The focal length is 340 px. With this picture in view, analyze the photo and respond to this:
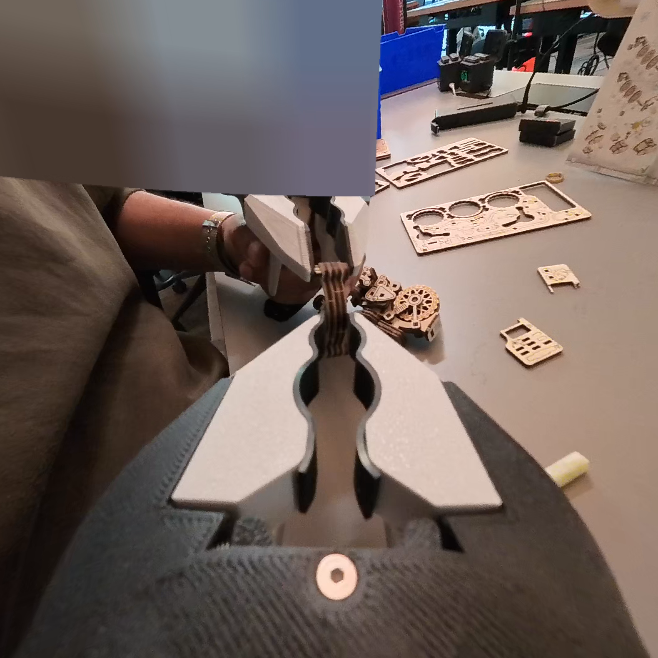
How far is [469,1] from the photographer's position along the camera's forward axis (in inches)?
82.46

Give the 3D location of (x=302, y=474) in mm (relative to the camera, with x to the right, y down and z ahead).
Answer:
(-5, 31, 69)

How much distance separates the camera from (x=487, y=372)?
21.7 cm

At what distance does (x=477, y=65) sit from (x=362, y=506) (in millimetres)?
888

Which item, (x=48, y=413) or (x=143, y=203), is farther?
(x=143, y=203)

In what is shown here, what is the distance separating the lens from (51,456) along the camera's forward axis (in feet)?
0.535

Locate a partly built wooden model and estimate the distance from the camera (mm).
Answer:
(397, 308), 252 mm

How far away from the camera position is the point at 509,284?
275mm

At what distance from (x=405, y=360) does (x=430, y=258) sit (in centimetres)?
25.0

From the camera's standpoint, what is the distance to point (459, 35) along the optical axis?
253.6 centimetres

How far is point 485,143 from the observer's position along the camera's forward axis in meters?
0.505

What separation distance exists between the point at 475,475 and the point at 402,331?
18.6cm

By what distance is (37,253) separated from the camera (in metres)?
0.205

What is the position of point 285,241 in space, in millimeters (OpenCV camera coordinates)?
(-19, -39, 156)

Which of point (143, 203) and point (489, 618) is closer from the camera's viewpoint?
point (489, 618)

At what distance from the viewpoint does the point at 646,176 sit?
336 mm

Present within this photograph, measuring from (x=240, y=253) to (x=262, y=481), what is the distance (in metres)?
0.233

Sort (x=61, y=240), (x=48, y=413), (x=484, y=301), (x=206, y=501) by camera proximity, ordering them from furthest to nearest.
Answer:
(x=484, y=301) > (x=61, y=240) > (x=48, y=413) > (x=206, y=501)
